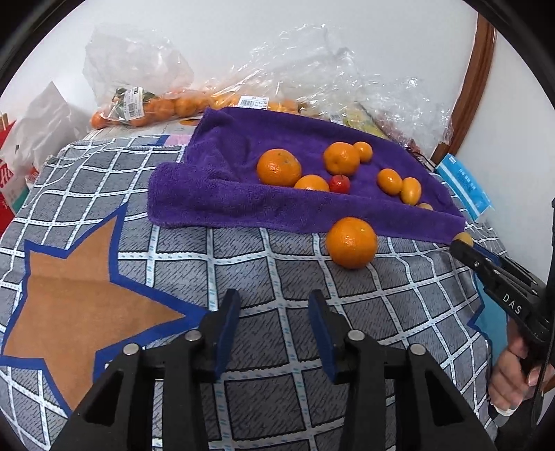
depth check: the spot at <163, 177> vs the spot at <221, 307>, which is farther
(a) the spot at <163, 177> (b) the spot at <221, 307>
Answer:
(a) the spot at <163, 177>
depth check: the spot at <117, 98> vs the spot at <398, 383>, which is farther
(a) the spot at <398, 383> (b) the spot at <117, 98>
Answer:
(b) the spot at <117, 98>
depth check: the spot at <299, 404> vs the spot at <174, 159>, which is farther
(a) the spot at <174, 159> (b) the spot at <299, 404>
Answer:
(a) the spot at <174, 159>
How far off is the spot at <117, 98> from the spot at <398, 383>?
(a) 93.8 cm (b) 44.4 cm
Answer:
(b) 44.4 cm
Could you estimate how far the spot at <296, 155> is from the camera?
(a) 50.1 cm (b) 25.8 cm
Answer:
(b) 25.8 cm
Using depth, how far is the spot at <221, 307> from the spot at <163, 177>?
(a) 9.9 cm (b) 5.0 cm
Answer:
(a) 9.9 cm
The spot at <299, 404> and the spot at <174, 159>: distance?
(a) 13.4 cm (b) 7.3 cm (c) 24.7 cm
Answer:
(c) 24.7 cm
